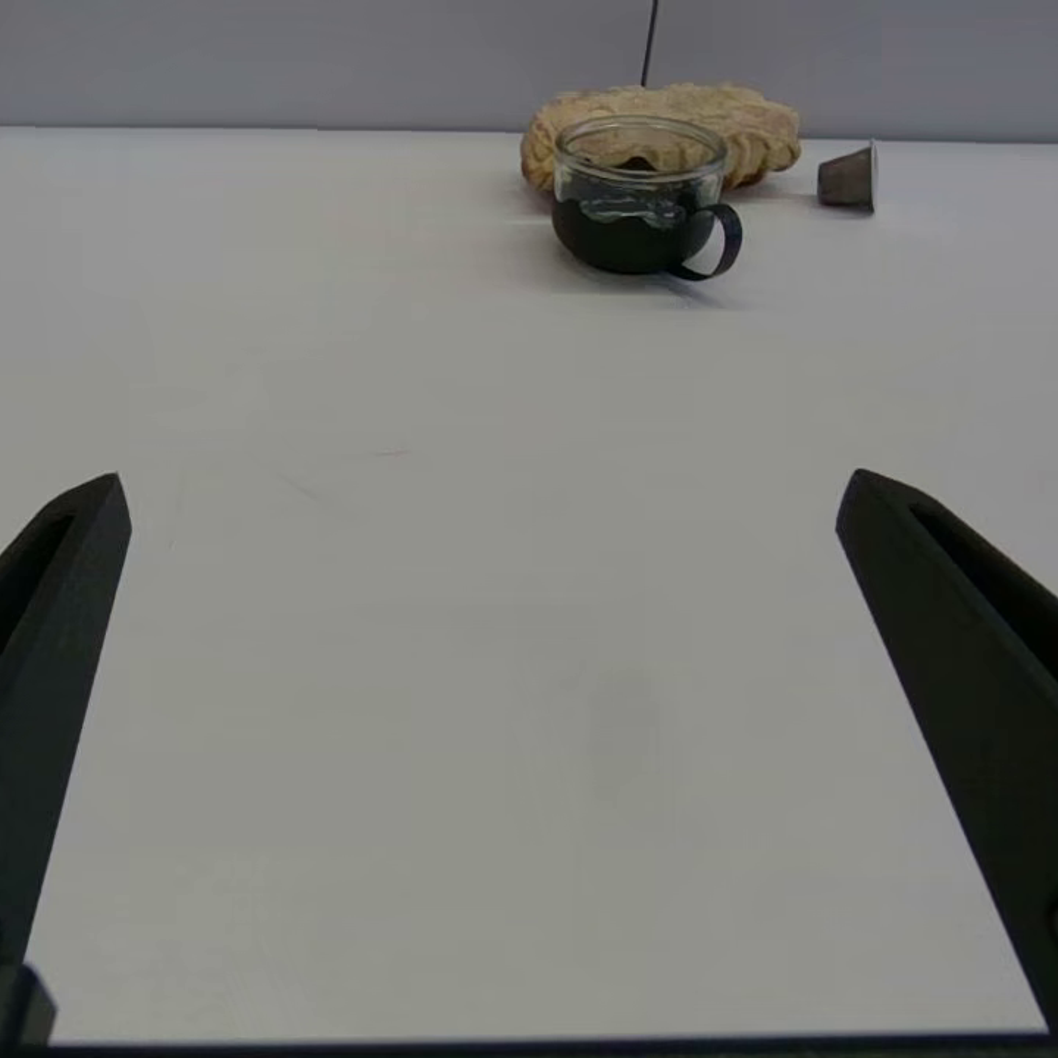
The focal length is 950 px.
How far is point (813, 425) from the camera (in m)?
0.350
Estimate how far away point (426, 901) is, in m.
0.208
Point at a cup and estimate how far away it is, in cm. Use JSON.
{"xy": [637, 159], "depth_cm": 44.7}
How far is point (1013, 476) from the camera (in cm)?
32.8
